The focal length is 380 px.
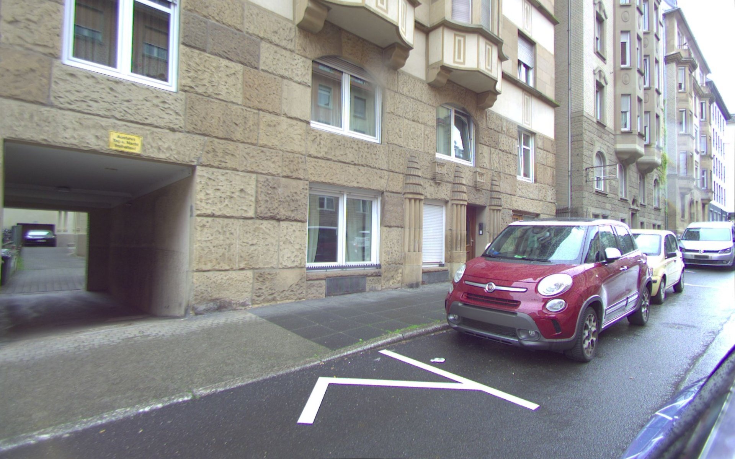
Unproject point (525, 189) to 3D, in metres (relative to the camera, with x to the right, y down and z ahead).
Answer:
(5.57, -1.19, 12.97)

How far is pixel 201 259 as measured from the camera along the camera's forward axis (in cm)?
599

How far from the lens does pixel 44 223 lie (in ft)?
108

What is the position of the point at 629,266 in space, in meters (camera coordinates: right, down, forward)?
(3.63, 0.54, 5.17)

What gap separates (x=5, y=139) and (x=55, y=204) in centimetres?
923

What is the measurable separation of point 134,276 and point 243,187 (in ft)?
16.3

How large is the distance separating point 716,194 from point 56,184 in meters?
51.1

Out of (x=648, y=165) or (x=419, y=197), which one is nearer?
(x=419, y=197)

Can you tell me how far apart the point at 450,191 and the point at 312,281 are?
4819mm

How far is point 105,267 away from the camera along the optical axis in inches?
508

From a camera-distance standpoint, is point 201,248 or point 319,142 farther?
point 319,142

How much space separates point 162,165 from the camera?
6.31 m

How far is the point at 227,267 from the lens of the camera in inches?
246

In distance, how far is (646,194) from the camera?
23415 millimetres

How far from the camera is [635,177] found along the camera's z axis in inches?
846

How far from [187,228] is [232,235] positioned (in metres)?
0.72

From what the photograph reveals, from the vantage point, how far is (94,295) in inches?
453

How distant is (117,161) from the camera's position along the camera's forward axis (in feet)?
19.9

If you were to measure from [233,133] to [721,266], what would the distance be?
18.5m

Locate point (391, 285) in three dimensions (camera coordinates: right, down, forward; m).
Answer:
(0.66, 1.34, 8.68)

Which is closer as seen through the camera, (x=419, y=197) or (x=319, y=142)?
(x=319, y=142)

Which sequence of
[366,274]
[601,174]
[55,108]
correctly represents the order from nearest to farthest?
[55,108]
[366,274]
[601,174]

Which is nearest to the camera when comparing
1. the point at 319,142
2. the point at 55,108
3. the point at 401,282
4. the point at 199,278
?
the point at 55,108
